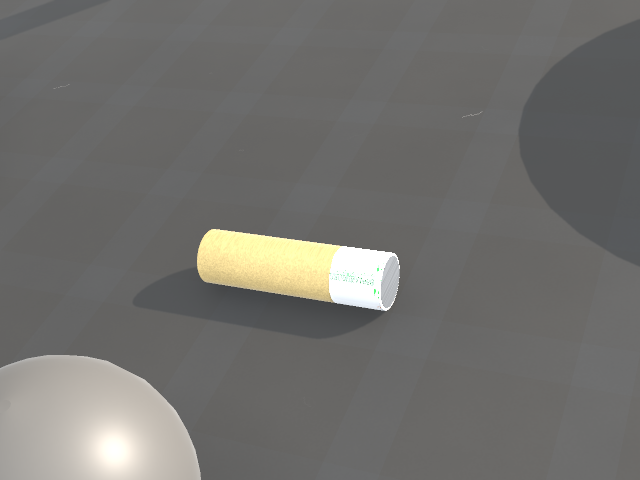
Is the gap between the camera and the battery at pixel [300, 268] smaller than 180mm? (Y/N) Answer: N
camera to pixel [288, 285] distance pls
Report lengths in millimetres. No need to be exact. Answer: 296mm
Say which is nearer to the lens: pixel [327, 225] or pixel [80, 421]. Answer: pixel [80, 421]
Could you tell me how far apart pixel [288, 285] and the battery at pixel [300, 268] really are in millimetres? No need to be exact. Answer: 8mm
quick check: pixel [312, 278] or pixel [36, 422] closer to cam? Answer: pixel [36, 422]
